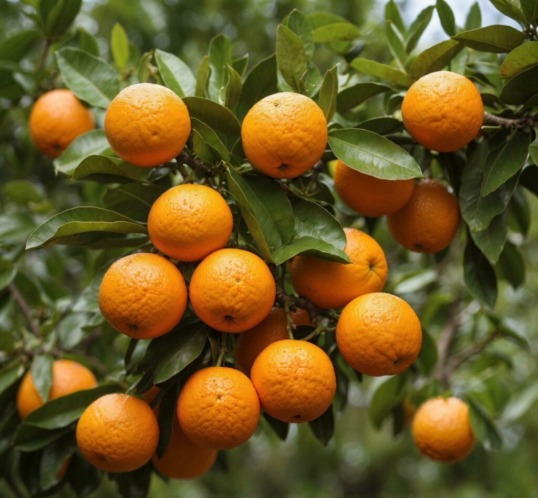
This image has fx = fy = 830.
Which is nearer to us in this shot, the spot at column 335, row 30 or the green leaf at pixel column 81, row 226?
It looks like the green leaf at pixel column 81, row 226 is nearer.
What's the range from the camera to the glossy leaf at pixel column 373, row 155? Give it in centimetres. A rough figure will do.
Roughly 69cm from the viewpoint.
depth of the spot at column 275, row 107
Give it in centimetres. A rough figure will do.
About 66cm.
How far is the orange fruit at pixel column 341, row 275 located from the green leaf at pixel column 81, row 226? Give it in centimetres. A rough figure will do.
Close to 22cm.
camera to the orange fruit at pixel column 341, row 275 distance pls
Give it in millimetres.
Its depth is about 687mm.
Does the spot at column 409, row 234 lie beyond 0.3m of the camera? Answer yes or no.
yes
